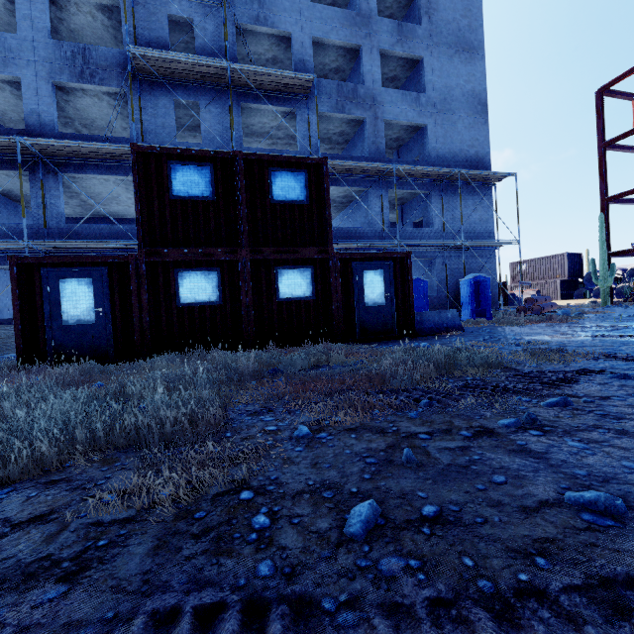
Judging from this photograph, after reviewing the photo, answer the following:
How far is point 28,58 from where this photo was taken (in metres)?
13.6

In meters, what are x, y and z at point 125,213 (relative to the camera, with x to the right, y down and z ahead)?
(-12.59, -6.80, 20.83)

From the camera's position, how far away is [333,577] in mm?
1186

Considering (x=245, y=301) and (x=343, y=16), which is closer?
(x=245, y=301)

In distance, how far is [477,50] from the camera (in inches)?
786

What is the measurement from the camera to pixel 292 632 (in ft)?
3.14

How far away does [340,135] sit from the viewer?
67.0 feet

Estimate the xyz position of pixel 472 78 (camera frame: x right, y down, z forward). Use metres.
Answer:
(9.70, -14.91, 19.84)

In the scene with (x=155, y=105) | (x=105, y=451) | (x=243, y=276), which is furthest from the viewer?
(x=155, y=105)

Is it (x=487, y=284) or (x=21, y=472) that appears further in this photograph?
(x=487, y=284)

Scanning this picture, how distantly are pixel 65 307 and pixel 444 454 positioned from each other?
8337mm

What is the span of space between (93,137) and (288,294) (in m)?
13.2

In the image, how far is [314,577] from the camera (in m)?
1.19

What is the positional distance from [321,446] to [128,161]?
16806 millimetres

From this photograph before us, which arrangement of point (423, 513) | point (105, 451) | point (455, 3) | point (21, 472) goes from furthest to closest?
1. point (455, 3)
2. point (105, 451)
3. point (21, 472)
4. point (423, 513)

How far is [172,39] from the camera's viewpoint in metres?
17.2

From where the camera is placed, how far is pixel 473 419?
2674 millimetres

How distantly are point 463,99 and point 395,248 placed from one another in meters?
10.7

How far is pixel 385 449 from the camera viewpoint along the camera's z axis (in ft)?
7.29

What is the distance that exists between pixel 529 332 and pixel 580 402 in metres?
7.22

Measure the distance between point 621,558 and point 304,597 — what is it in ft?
3.90

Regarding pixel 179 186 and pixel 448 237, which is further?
pixel 448 237

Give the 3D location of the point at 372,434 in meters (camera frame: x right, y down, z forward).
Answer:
(0.44, 0.92, 2.50)
